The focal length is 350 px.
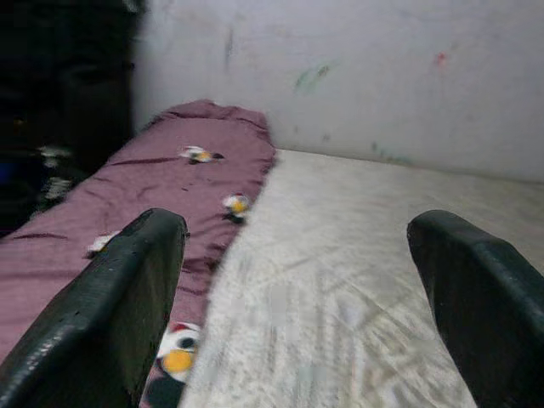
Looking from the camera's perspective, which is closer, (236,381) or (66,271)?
(236,381)

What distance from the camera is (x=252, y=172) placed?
1.06 metres

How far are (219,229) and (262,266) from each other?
0.14 meters

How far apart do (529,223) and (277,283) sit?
0.80 meters

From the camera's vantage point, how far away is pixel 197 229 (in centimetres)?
77.9

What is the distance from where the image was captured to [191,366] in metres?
0.51

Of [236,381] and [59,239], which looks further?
[59,239]

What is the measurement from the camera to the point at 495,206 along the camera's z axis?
3.493ft

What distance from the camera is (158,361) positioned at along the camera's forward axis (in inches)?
19.38

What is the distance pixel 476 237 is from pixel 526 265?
12 mm

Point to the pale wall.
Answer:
(356,76)

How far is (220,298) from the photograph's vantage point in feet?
2.09

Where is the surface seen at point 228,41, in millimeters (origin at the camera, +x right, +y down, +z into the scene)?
(-151, -560, 1221)

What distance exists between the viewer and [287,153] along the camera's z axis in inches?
51.48

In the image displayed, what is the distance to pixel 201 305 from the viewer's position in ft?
1.96

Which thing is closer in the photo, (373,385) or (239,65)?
(373,385)

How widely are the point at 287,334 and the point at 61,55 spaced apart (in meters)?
0.93

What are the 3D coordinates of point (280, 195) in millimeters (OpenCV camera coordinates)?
(28, -14, 1011)
